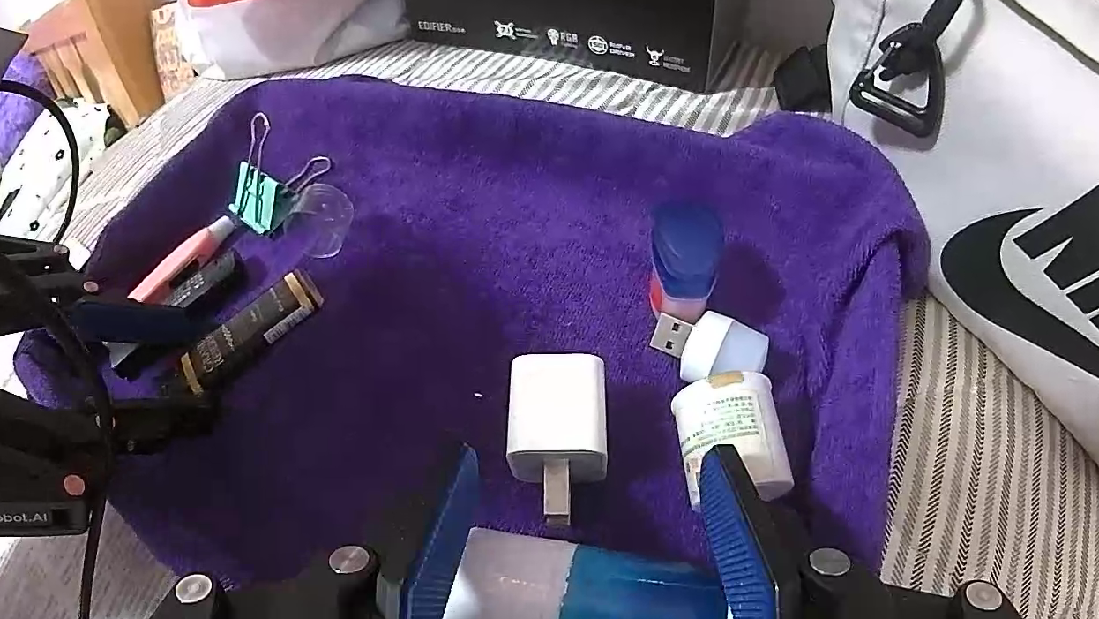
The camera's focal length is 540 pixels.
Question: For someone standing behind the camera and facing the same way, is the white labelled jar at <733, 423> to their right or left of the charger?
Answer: right

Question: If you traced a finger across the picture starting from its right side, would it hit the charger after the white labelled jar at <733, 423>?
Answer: yes

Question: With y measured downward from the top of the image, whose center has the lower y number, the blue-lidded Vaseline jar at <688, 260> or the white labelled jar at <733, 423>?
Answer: the blue-lidded Vaseline jar

